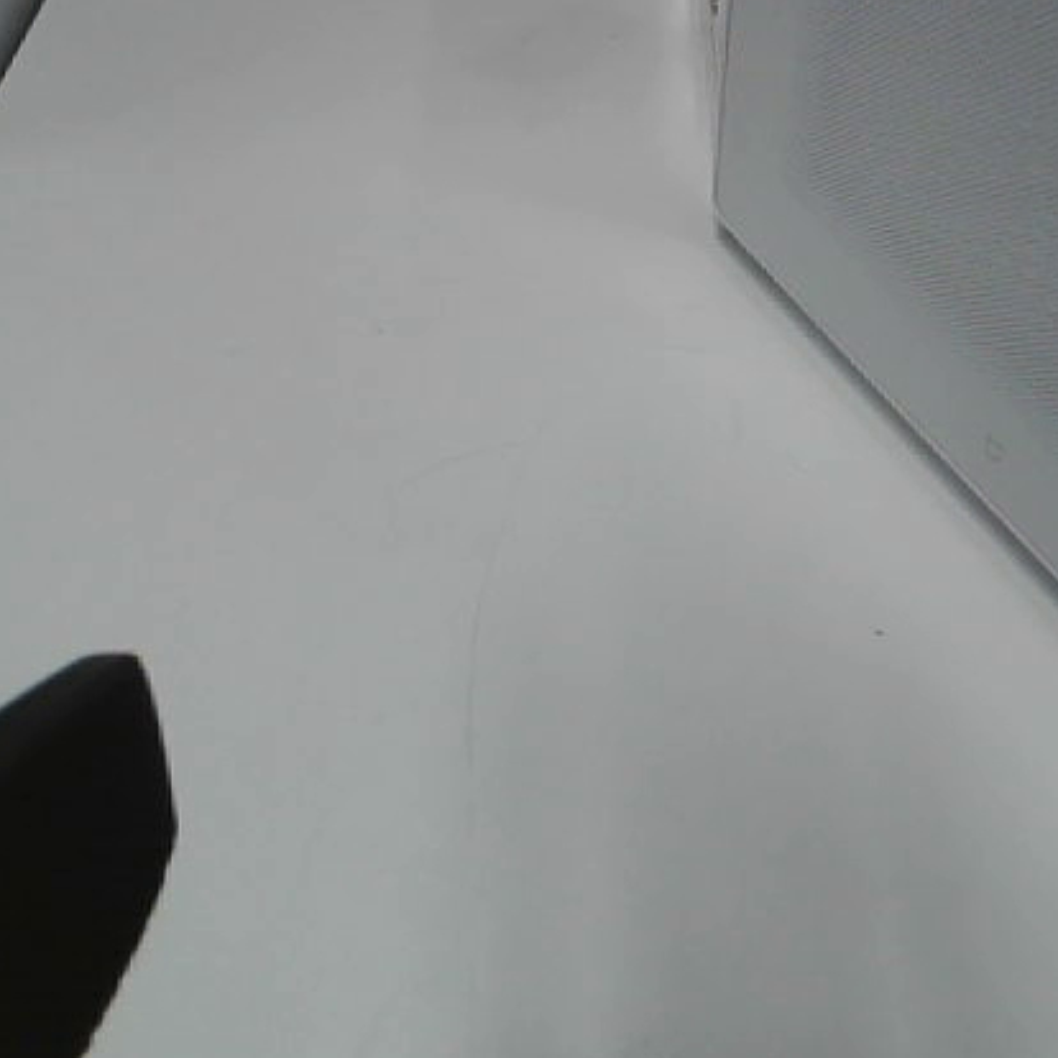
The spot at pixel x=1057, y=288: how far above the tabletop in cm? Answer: 10.3 cm
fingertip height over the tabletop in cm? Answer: 23.7 cm
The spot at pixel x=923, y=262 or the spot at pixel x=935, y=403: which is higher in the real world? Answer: the spot at pixel x=923, y=262
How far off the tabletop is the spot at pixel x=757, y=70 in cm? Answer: 8.5 cm
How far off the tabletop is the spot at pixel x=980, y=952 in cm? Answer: 0.0 cm
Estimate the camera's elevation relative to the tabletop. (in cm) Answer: 35.0 cm
